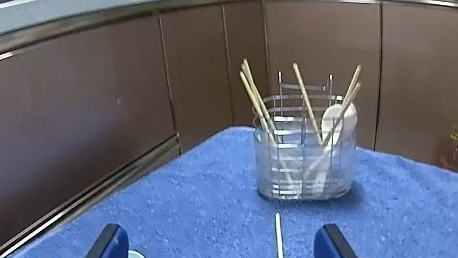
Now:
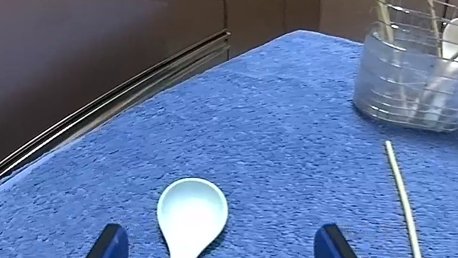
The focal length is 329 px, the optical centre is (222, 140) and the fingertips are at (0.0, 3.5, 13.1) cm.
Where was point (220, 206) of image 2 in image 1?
out of view
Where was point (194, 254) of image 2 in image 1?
out of view
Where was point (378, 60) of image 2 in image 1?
[264, 155]
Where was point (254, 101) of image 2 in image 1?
[181, 195]
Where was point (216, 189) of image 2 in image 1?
out of view
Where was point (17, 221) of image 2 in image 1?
out of view
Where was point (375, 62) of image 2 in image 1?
[263, 157]
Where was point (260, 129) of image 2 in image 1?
[182, 215]
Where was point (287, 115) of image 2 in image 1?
[204, 203]
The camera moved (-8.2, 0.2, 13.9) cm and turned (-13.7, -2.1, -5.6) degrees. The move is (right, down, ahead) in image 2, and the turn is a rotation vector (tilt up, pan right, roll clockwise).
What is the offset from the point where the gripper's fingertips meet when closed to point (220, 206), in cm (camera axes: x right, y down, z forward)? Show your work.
Match in image 1: out of view, so can't triangulate
Depth ≈ 23.0 cm
Right of the camera = (x - centre x) × depth / focal length = (220 - 222) × 23.0 / 329 = -0.1 cm
Down from the camera = (y - centre y) × depth / focal length = (206 - 140) × 23.0 / 329 = 4.6 cm
Offset = (right, down, depth) - fingertips = (-0.1, 4.6, 23.0) - (0.0, 3.5, 13.1) = (-0.1, 1.1, 9.9) cm
Between the fingers? no
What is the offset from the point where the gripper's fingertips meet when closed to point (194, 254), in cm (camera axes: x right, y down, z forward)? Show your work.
Match in image 1: out of view, so can't triangulate
Depth ≈ 20.8 cm
Right of the camera ≈ -1.8 cm
Down from the camera ≈ 7.5 cm
Offset = (right, down, depth) - fingertips = (-1.8, 7.5, 20.8) - (0.0, 3.5, 13.1) = (-1.8, 4.0, 7.7) cm
Between the fingers? no
